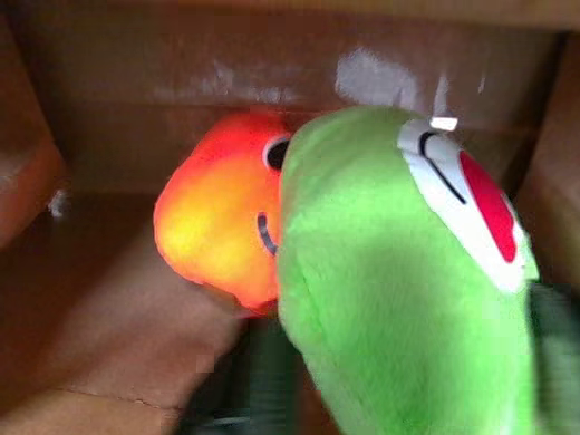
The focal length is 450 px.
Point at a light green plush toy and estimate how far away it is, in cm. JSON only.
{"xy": [407, 270], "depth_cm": 8.9}
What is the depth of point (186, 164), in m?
0.18
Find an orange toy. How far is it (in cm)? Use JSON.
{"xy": [216, 214], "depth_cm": 16.5}
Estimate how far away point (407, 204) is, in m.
0.10
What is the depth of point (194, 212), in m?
0.17
